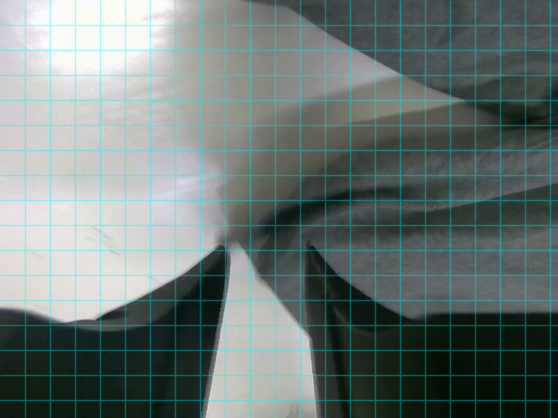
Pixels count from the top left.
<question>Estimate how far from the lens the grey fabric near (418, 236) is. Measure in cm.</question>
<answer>About 17.6 cm</answer>
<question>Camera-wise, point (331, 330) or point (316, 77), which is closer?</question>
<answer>Point (331, 330)</answer>
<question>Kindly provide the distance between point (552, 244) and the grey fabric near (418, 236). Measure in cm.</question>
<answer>About 7.6 cm</answer>
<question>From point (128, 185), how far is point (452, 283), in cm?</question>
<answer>About 19.2 cm</answer>
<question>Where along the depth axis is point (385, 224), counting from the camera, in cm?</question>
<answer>About 17.4 cm</answer>
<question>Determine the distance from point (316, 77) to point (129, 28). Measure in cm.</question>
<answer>About 7.6 cm</answer>
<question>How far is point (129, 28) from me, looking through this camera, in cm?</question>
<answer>About 12.8 cm</answer>
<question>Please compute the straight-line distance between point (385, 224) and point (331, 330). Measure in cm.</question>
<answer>About 11.7 cm</answer>
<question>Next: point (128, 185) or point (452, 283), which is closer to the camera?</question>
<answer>Point (128, 185)</answer>
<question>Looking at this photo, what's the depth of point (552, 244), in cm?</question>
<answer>About 18.3 cm</answer>
